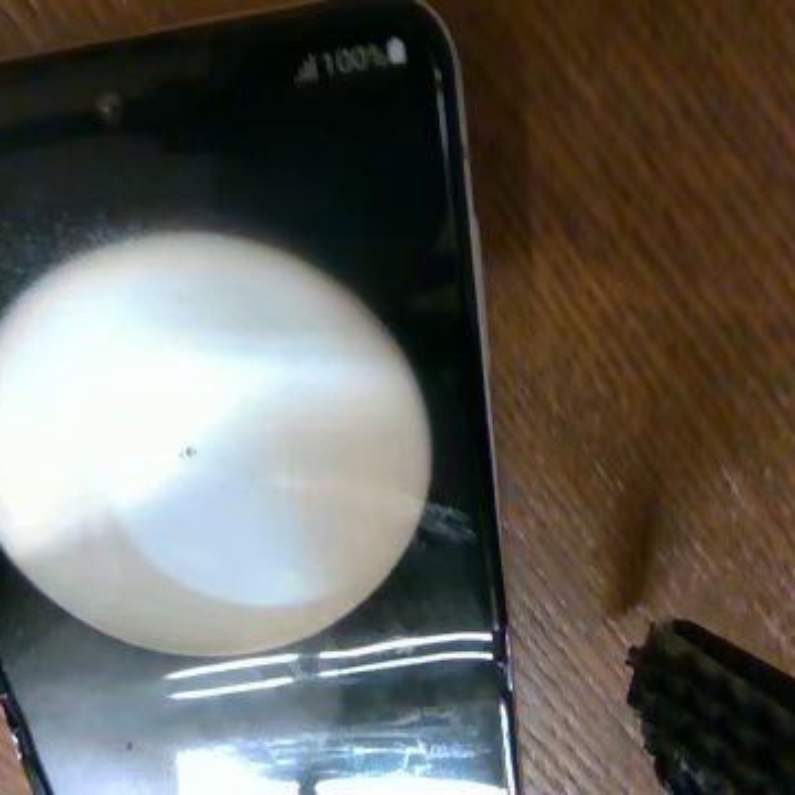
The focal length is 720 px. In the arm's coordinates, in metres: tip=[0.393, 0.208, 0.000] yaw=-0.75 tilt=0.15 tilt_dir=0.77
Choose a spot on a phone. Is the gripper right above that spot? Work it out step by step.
Phone: pixel (263, 129)
Going straight down, the gripper lands at: (314, 631)
Offset right in the image: about -0.005 m
Offset up in the image: about 0.065 m
Image right, in the arm's axes = (cos(yaw), sin(yaw)) = (cos(-0.75), sin(-0.75)) = (0.732, -0.682)
Image up, in the arm's axes = (-sin(yaw), cos(yaw)) = (0.682, 0.732)
Move = offset right * image right + offset up * image up = -0.005 * (0.732, -0.682) + 0.065 * (0.682, 0.732) = (0.041, 0.051) m
New position = tip + move = (0.393, 0.208) + (0.041, 0.051) = (0.434, 0.259) m
Length of the move = sqrt(0.041^2 + 0.051^2) = 0.065 m
Lined up (within 0.02 m)? 0.065 >= 0.02, so no
